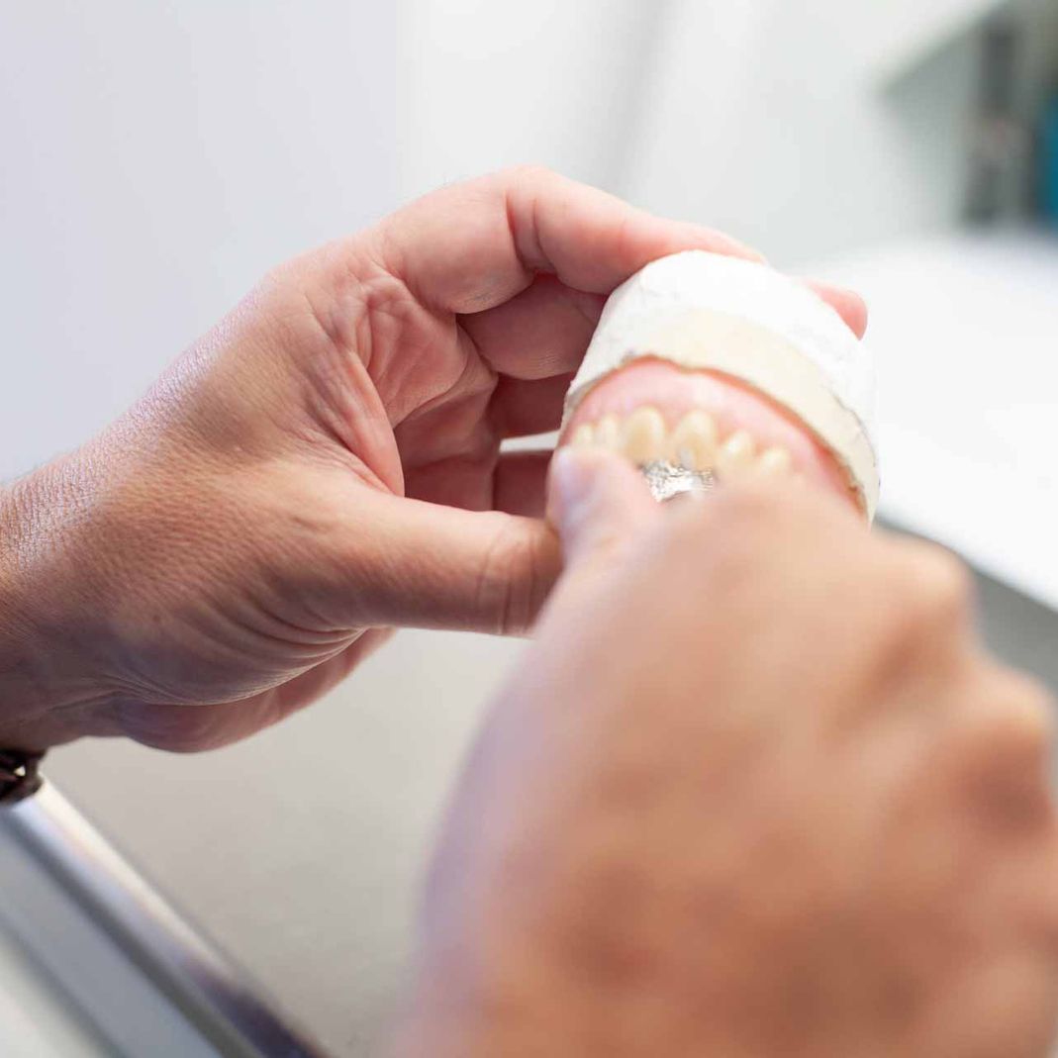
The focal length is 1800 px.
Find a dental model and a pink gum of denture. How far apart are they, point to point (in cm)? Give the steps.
Dental model: at (725, 381), depth ≈ 32.3 cm
Pink gum of denture: at (721, 407), depth ≈ 32.0 cm
Gap in the image plane ≈ 0.5 cm
Depth gap = 32.3 - 32.0 = 0.3 cm
Distance = √(gap in the image plane² + depth gap²) = √(0.5² + 0.3²) = 0.6 cm
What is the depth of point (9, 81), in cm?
46.7
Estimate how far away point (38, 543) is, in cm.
36.9
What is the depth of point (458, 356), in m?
0.409
